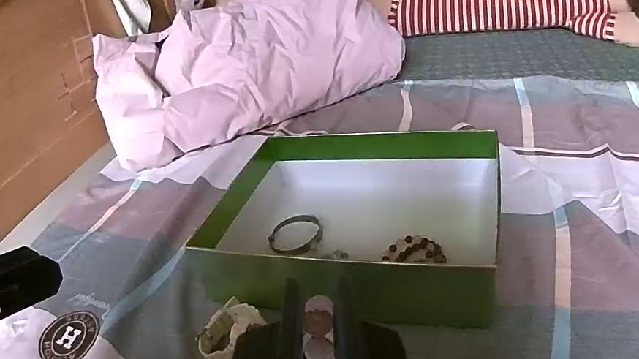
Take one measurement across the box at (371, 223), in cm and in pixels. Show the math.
True size: about 29.0 cm
Edge pixels: (209, 216), (497, 230)
Size in the image = sqrt((497 - 209)^2 + (230 - 216)^2) = 288 px
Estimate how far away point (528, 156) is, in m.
0.517
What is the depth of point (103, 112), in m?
0.709
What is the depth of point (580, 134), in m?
0.528
